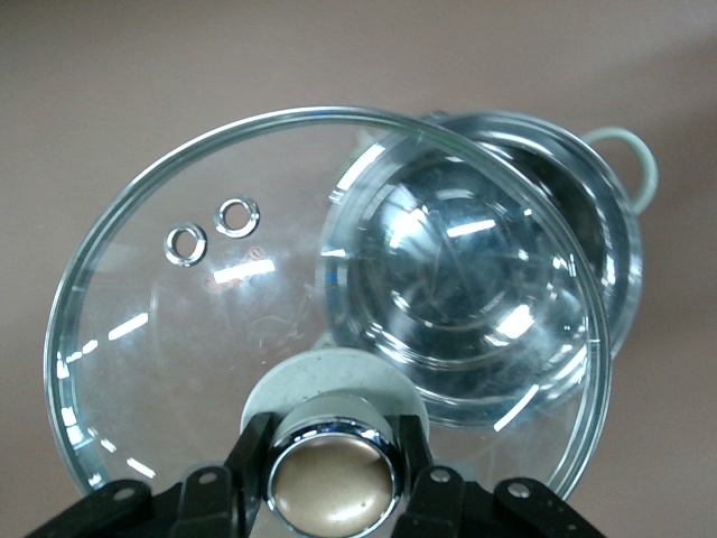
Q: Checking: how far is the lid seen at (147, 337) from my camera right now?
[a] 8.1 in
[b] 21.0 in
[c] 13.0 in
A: [a]
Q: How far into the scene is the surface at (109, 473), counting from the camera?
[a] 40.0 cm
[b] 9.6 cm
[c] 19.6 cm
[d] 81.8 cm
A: [c]
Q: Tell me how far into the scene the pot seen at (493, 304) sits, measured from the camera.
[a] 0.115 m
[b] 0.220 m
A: [b]
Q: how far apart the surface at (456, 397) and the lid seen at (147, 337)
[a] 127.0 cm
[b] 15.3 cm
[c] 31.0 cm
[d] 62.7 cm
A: [b]
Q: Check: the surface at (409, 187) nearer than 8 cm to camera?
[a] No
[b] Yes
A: [a]
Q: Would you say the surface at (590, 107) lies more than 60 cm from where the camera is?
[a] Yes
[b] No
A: [b]
